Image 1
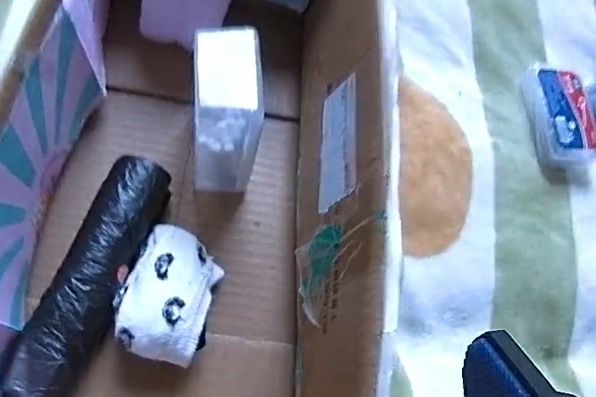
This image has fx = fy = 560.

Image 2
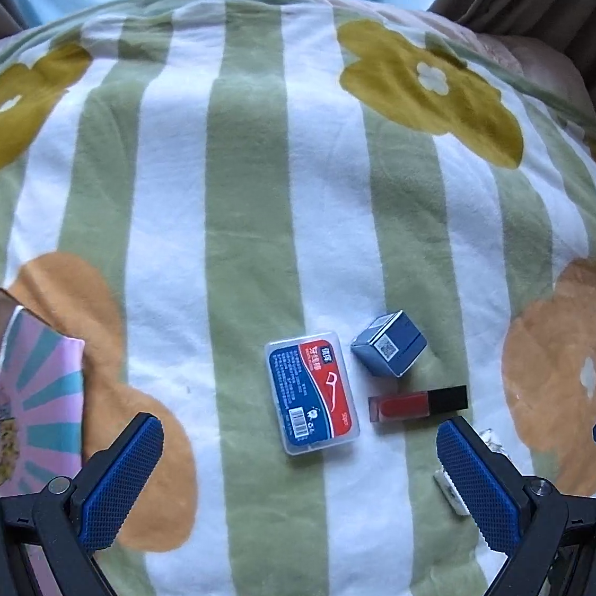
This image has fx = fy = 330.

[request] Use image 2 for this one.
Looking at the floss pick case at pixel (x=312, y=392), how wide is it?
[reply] roughly 0.050 m
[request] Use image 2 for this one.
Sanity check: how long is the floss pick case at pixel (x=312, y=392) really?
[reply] roughly 0.075 m
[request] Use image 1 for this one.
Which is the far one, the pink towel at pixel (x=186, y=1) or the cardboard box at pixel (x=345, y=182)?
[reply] the pink towel
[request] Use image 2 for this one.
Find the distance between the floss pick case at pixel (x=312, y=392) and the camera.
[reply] roughly 0.207 m
